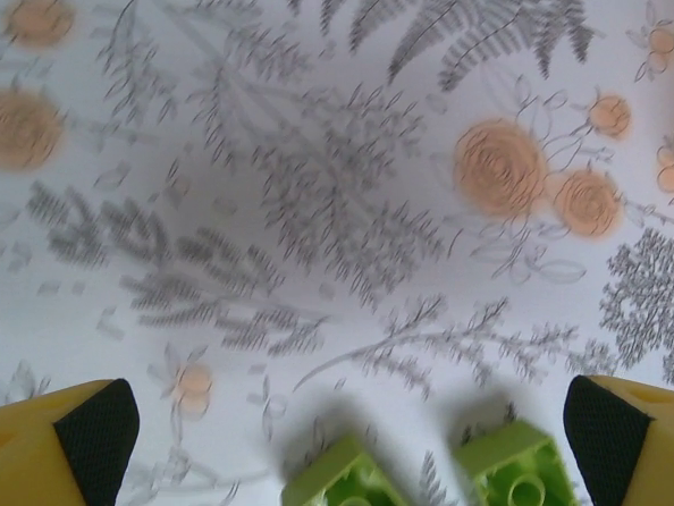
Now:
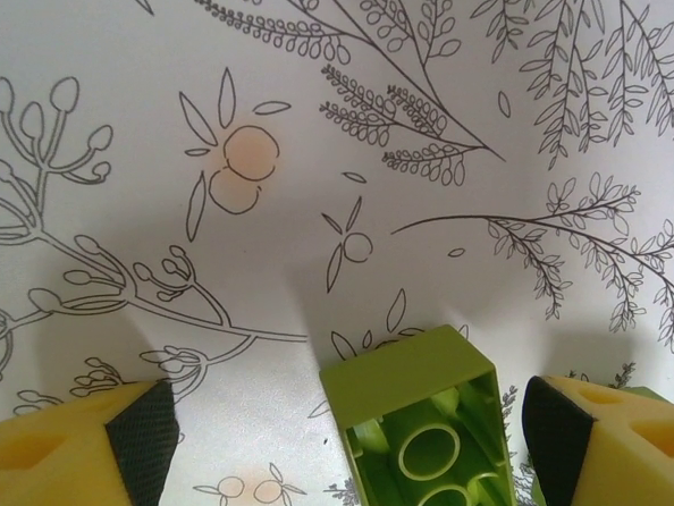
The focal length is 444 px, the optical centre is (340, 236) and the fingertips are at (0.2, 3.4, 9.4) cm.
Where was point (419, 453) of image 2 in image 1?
out of view
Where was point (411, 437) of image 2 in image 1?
out of view
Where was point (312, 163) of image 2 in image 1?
[231, 371]
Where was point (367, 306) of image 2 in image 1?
[298, 439]
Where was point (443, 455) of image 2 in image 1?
out of view
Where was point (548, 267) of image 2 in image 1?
[407, 367]
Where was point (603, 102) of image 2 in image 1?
[388, 261]
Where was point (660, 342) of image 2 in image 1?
[524, 381]
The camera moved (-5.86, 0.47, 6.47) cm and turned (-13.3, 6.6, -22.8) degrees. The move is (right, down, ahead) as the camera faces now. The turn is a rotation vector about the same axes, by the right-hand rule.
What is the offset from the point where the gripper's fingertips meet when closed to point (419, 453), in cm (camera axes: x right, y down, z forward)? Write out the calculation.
Same point in image 1: out of view, so can't triangulate
Depth by eye ≈ 9.2 cm
Right of the camera = (x − centre x) × depth / focal length = (419 − 340) × 9.2 / 444 = 1.6 cm
Down from the camera = (y − centre y) × depth / focal length = (453 − 236) × 9.2 / 444 = 4.5 cm
Offset = (right, down, depth) − fingertips = (1.6, 4.5, 9.2) − (0.2, 3.4, 9.4) = (1.4, 1.1, -0.2) cm
Would the fingertips close on that exact spot? yes
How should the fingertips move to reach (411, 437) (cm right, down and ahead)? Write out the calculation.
Same point in image 1: out of view, so can't triangulate
Depth by eye ≈ 8.5 cm
Right of the camera = (x − centre x) × depth / focal length = (411 − 340) × 8.5 / 444 = 1.4 cm
Down from the camera = (y − centre y) × depth / focal length = (437 − 236) × 8.5 / 444 = 3.8 cm
Offset = (right, down, depth) − fingertips = (1.4, 3.8, 8.5) − (0.2, 3.4, 9.4) = (1.2, 0.4, -0.9) cm
Would the fingertips close on that exact spot? yes
